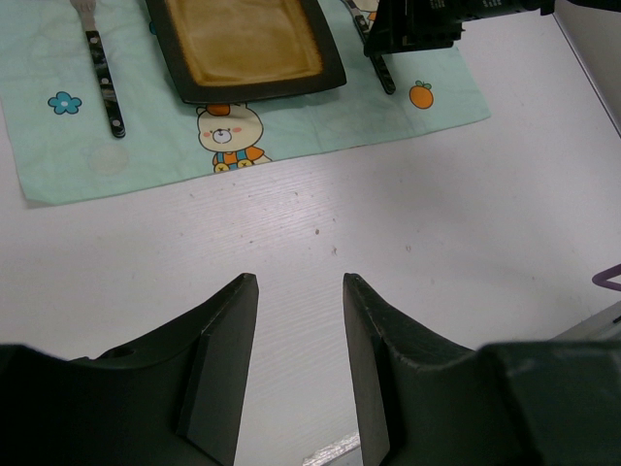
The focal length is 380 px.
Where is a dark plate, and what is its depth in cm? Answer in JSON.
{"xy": [214, 73], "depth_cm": 40.7}
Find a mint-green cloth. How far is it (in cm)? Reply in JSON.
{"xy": [70, 159], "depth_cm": 34.2}
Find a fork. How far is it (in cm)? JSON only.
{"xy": [93, 39], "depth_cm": 37.3}
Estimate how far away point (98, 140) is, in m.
0.355
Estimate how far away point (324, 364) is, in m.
0.362
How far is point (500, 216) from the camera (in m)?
0.484
